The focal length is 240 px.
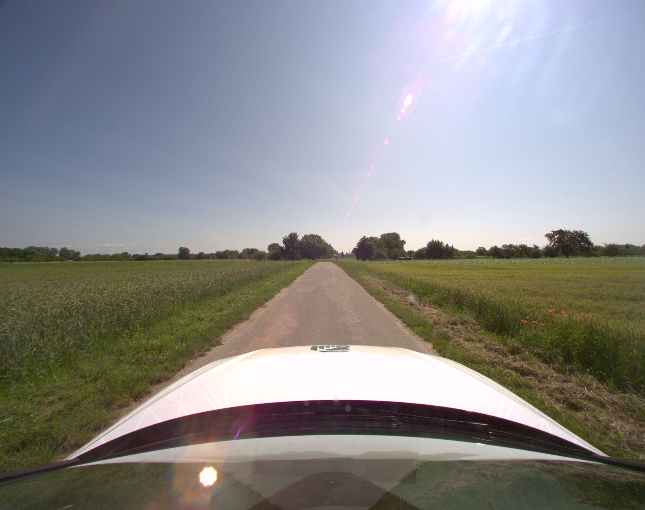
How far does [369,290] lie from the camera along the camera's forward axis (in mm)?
9802

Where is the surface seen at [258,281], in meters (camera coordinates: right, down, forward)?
(-3.56, 1.42, 12.60)

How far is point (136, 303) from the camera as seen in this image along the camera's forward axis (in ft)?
19.2

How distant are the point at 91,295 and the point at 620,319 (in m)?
11.5

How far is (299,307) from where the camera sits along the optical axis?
7.06m

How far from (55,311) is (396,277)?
11.3 meters

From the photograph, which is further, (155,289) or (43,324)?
(155,289)

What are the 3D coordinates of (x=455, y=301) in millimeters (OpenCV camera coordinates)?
(3502, 1291, 6595)

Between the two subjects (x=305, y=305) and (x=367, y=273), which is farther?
(x=367, y=273)

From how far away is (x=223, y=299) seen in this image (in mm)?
7904

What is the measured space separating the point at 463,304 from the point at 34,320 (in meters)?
8.27

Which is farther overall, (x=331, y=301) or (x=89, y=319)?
(x=331, y=301)

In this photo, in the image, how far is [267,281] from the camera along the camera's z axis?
13.0 metres

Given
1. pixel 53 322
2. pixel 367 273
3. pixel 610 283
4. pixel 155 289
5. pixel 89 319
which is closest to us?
pixel 53 322

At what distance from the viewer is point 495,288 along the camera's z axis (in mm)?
7410

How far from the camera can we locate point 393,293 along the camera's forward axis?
8784 mm

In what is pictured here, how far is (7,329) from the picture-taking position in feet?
12.3

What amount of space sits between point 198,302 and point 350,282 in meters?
7.90

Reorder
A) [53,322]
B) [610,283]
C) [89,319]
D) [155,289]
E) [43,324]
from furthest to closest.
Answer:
[610,283] → [155,289] → [89,319] → [53,322] → [43,324]

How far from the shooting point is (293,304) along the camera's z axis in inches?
292

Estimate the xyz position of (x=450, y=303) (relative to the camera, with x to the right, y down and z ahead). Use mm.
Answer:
(3220, 1294, 6291)

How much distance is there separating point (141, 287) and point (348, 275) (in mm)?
13023

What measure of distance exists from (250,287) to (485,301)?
841 centimetres
